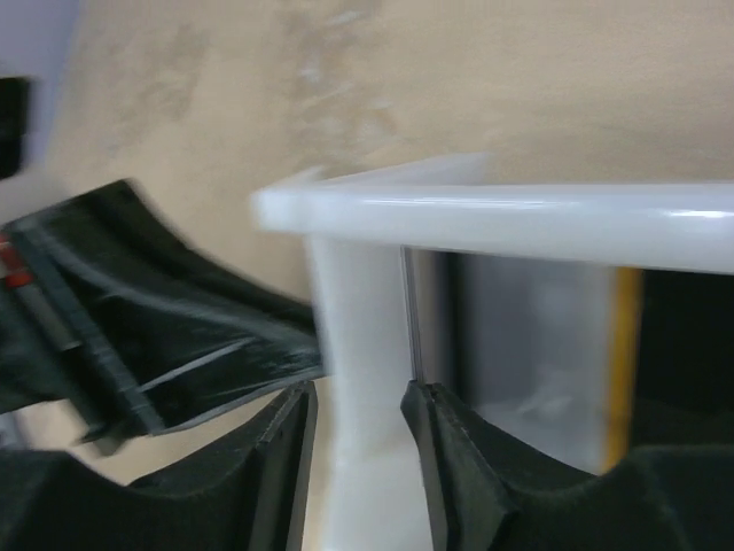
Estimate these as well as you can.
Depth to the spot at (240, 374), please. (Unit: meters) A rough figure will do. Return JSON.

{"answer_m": 0.20}

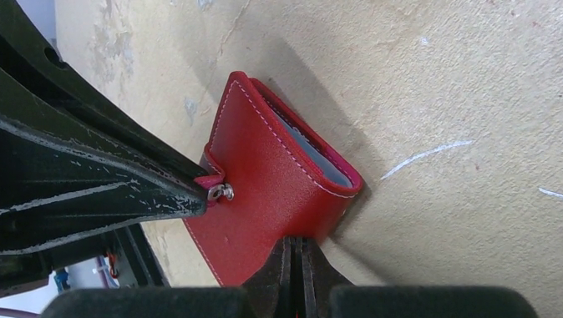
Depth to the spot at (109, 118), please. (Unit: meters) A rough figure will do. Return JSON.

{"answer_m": 0.15}

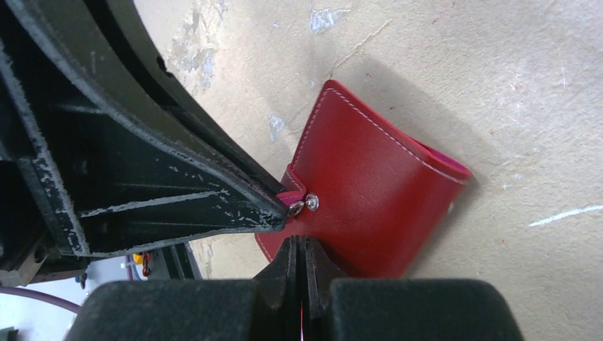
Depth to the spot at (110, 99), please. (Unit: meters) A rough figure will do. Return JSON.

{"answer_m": 0.09}

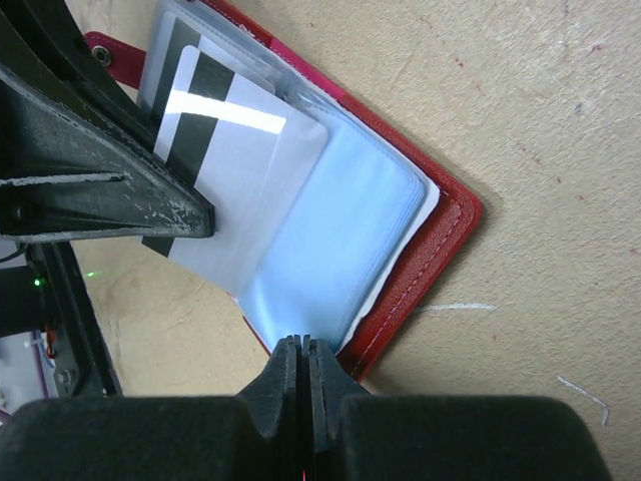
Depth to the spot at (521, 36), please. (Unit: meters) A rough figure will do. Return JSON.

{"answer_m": 0.10}

